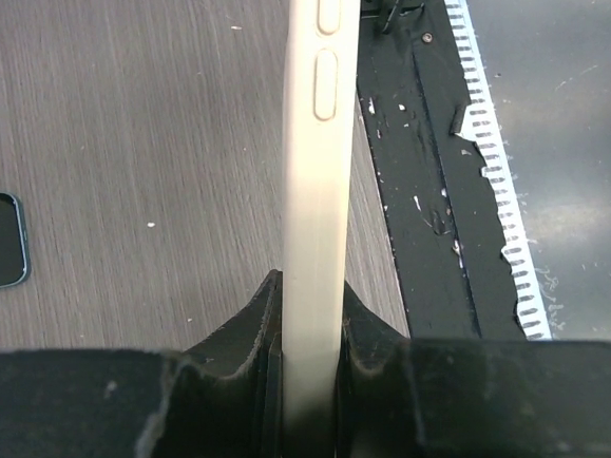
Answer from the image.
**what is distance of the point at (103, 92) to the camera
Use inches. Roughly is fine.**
approx. 13 in

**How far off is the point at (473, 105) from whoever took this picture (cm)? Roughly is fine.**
approx. 38 cm

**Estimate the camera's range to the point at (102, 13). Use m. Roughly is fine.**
approx. 0.35 m

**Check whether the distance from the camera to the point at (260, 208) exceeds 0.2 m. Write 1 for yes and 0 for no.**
1

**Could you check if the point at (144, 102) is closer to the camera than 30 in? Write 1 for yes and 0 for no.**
1

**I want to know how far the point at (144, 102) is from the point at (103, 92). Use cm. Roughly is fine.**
approx. 3 cm

